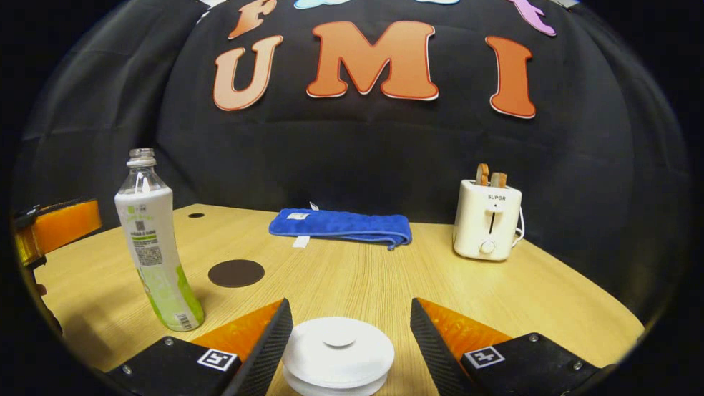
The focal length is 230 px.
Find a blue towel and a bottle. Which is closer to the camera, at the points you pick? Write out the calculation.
Blue towel: pixel (299, 222), depth: about 58.6 cm
Bottle: pixel (172, 303), depth: about 16.3 cm
Depths: 16.3 < 58.6
Answer: bottle
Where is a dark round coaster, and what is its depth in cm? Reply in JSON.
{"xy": [239, 272], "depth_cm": 34.1}
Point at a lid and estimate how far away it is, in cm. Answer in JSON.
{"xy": [337, 356], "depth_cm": 12.4}
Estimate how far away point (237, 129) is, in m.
0.68
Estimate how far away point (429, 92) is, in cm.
55.2
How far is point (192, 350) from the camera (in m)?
0.06
